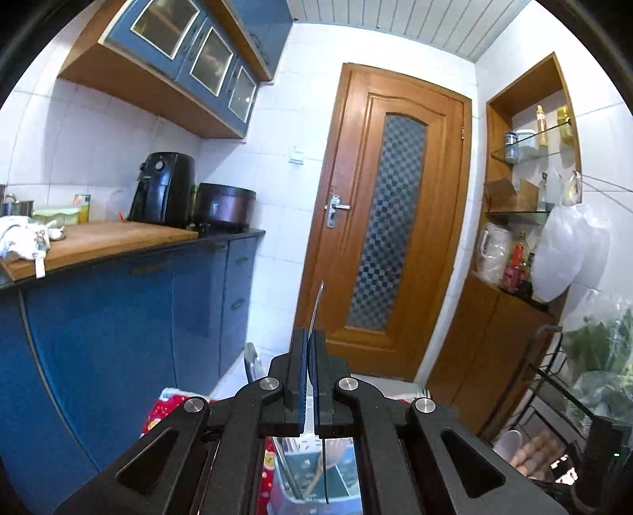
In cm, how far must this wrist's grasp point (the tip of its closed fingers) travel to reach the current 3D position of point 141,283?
55.0

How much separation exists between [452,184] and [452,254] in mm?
420

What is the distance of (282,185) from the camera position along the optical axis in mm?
1313

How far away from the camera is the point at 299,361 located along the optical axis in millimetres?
92

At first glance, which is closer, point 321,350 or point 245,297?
point 321,350

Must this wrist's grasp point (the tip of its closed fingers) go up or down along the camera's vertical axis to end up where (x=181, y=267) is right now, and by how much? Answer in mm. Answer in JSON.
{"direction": "up", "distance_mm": 46}

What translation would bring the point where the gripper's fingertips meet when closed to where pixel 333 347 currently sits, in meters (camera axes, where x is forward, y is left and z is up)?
(1.311, -0.131, -0.425)

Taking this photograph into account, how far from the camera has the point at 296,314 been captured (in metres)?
1.426

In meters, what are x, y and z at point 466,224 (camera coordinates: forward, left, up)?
(1.222, -0.917, 0.278)

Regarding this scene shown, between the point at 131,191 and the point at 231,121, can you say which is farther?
the point at 231,121

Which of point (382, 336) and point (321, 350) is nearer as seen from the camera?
point (321, 350)

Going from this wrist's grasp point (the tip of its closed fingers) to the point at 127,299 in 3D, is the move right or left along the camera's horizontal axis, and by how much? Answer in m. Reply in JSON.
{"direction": "left", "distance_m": 0.428}

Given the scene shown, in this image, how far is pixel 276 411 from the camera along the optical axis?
0.227ft

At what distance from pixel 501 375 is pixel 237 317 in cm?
132.0

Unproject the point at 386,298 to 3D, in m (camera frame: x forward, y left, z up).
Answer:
(1.368, -0.431, -0.152)

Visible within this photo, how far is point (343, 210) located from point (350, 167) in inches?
9.57

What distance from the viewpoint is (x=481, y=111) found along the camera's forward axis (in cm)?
102.7

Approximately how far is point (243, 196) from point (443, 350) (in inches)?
53.70

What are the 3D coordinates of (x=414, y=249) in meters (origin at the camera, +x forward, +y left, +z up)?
(1.294, -0.576, 0.126)

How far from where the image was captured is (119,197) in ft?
2.554

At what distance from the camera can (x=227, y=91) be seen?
2.926 ft

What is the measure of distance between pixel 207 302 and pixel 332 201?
31.88 inches

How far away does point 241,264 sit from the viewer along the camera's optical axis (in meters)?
1.194

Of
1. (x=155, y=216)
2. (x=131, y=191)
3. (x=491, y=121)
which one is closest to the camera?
(x=155, y=216)

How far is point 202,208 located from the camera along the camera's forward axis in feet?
3.456

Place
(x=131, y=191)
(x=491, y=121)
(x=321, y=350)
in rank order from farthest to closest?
(x=491, y=121), (x=131, y=191), (x=321, y=350)

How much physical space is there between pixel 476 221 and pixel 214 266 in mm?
1368
